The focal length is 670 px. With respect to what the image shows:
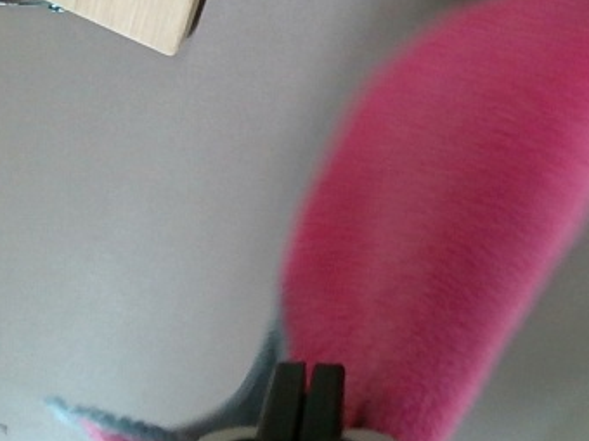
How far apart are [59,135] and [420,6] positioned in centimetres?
22.9

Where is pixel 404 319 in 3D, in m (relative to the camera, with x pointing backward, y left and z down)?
(-0.163, -0.027, 0.024)

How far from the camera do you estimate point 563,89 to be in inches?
7.17

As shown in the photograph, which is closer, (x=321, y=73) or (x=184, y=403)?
(x=321, y=73)

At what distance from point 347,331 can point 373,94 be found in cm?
7.3

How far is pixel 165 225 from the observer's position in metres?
0.44

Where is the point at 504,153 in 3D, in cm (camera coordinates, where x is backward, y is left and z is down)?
(-17.7, -5.7, -1.8)

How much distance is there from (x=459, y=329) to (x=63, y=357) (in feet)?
1.56

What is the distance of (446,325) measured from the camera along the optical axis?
0.16 m

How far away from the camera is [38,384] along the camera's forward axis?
0.61m

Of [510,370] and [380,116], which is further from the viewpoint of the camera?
[510,370]

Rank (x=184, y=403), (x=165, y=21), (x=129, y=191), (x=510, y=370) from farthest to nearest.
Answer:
1. (x=184, y=403)
2. (x=510, y=370)
3. (x=129, y=191)
4. (x=165, y=21)

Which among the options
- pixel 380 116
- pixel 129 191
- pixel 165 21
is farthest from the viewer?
pixel 129 191

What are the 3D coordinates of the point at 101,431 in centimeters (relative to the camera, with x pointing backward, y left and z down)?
(-64.3, 17.3, 19.0)

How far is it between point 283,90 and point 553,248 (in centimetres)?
21.4

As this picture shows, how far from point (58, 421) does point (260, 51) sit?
45.0 cm

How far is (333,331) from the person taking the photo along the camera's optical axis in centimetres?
16.9

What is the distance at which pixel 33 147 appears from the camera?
0.42m

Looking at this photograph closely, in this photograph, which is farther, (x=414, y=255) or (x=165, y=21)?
(x=165, y=21)

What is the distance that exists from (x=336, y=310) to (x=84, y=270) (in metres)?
0.36

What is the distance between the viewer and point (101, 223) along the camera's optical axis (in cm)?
45.4

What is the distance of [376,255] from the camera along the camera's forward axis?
0.17 meters

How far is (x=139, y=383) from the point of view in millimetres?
576
